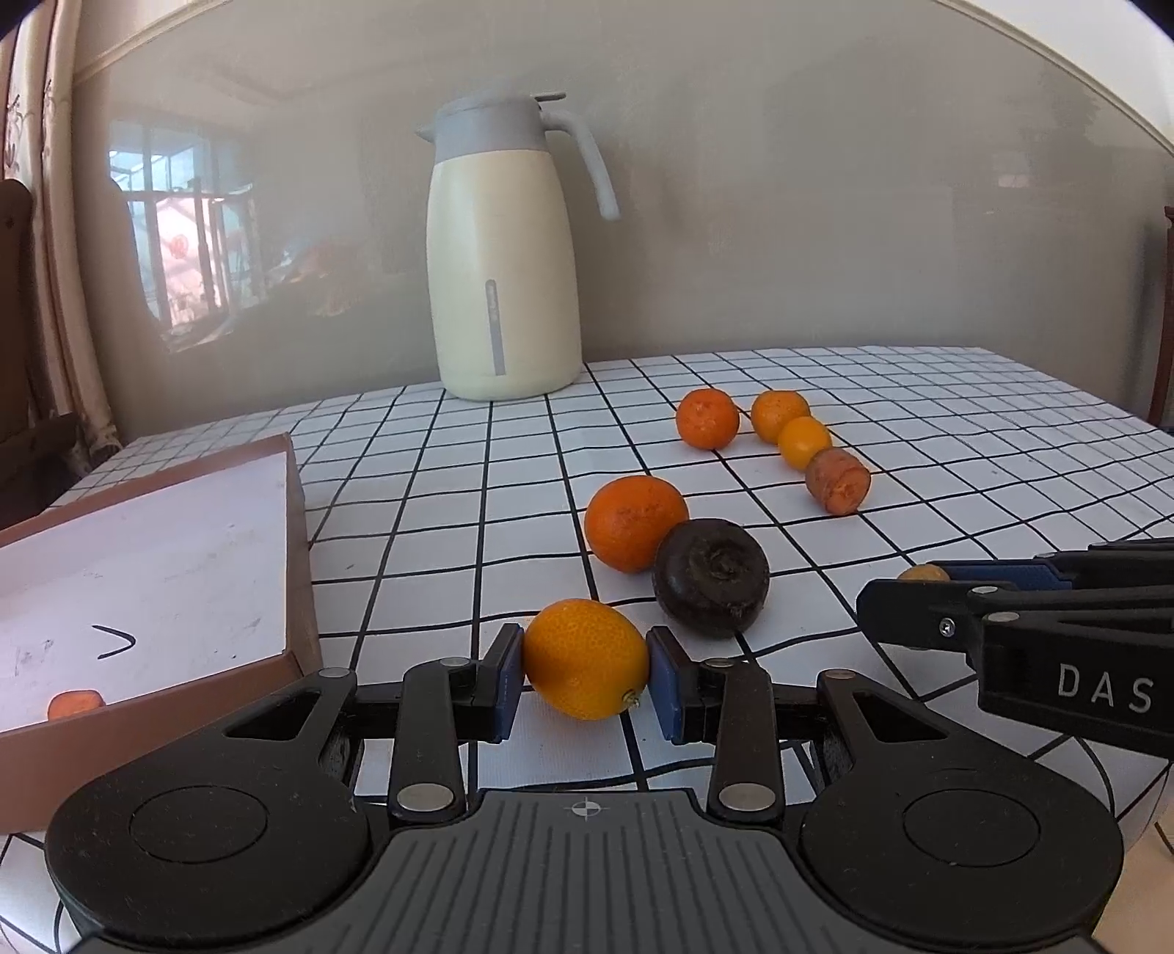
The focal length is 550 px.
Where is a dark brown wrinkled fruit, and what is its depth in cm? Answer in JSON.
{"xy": [711, 571], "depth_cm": 18.2}
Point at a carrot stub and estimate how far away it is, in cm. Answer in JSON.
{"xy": [837, 478], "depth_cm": 24.1}
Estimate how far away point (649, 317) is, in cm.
56.9
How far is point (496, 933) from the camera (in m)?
0.040
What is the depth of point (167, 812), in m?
0.045
